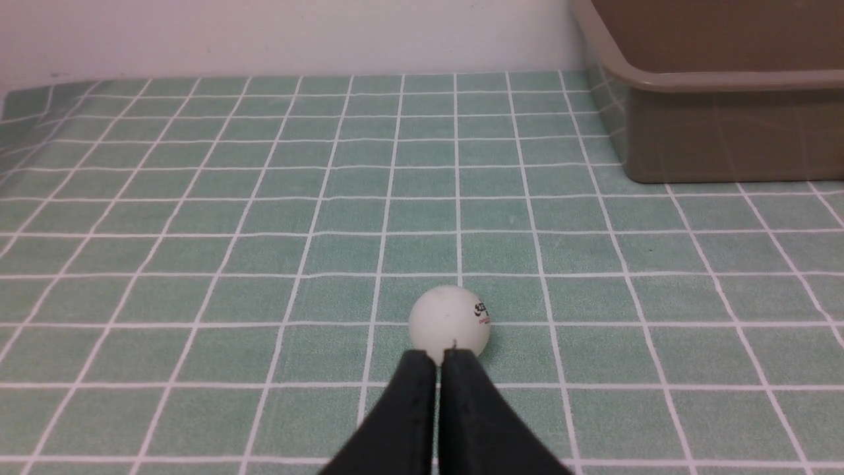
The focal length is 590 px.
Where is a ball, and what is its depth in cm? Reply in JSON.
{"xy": [450, 314], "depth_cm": 26.9}
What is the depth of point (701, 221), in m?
0.362
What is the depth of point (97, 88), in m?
0.532
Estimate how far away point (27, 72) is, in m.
0.541
